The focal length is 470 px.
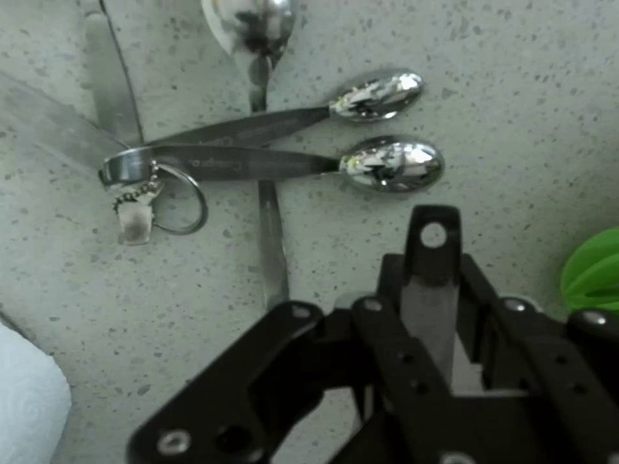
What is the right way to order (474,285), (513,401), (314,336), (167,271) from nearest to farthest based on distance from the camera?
(513,401), (314,336), (474,285), (167,271)

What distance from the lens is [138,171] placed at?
0.573 feet

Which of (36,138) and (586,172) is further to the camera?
(586,172)

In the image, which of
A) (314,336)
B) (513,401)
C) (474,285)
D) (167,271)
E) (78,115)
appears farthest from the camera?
(167,271)

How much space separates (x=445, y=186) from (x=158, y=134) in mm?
126

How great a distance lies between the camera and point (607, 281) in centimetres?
21.6

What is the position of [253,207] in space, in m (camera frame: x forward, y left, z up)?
(0.205, 0.024, 0.011)

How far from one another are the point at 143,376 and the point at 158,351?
0.053ft

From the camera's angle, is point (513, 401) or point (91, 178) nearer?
point (513, 401)

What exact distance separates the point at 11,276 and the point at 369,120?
0.523ft

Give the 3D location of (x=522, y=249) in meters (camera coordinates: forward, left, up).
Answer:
(0.240, -0.111, -0.009)

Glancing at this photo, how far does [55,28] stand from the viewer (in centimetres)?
16.6

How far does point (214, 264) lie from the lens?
0.698 feet

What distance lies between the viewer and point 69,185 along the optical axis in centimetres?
18.8

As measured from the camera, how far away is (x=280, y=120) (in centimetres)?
18.7

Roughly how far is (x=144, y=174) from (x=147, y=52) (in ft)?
0.144

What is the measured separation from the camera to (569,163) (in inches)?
8.84

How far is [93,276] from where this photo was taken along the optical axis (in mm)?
205

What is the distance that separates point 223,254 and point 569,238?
0.178 meters

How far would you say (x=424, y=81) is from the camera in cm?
19.5

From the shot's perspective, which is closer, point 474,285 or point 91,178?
point 474,285

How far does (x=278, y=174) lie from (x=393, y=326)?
9.8cm

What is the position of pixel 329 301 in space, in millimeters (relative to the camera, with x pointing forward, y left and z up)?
(232, -10, -34)
